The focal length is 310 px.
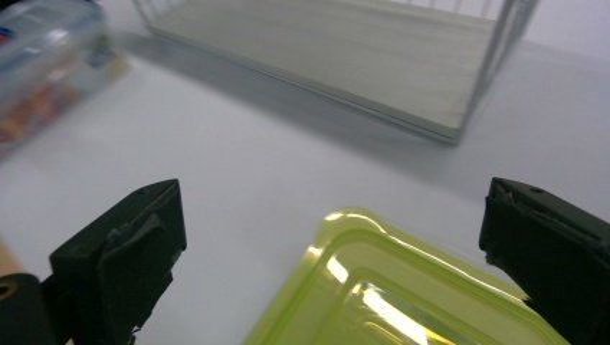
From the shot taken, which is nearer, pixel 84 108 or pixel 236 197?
pixel 236 197

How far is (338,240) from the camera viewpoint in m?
0.198

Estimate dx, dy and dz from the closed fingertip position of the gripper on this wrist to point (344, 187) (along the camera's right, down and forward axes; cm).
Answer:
(2.0, 0.4, 10.9)

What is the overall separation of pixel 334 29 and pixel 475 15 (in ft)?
0.476

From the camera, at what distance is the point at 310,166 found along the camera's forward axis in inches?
9.34

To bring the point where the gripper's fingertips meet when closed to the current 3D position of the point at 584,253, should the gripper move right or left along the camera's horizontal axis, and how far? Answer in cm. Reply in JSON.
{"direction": "right", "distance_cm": 4.6}

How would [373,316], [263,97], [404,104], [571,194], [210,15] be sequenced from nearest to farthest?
[373,316] < [571,194] < [404,104] < [263,97] < [210,15]

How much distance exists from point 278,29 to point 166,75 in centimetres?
13.0

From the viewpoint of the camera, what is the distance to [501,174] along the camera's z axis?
211 millimetres

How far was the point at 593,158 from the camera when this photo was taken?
20.8 centimetres

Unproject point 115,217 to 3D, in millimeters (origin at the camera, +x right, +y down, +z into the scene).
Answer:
(-41, 10, 67)

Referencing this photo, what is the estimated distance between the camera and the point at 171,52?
36.1 centimetres

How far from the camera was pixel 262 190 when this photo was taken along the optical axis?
23.1 cm

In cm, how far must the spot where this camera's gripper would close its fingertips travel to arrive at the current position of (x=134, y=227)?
6.4

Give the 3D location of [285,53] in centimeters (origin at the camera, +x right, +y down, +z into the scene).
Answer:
(-1.8, -11.5, 30.5)

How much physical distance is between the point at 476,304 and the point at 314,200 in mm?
113

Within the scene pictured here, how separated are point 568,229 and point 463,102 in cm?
19.3

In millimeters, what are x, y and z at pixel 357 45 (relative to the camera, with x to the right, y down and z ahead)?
(51, -121, 297)

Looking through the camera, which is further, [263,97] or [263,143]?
[263,97]

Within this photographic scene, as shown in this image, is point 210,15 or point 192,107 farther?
point 210,15

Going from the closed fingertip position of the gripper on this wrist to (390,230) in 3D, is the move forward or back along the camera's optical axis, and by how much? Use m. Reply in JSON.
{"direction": "forward", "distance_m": 0.085}

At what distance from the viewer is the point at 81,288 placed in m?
0.056

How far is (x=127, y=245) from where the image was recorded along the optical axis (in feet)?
0.211

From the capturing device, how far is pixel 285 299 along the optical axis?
18.1cm

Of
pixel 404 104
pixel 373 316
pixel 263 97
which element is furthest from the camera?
pixel 263 97

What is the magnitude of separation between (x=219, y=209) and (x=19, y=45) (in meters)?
0.244

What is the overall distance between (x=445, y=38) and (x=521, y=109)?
9.6 cm
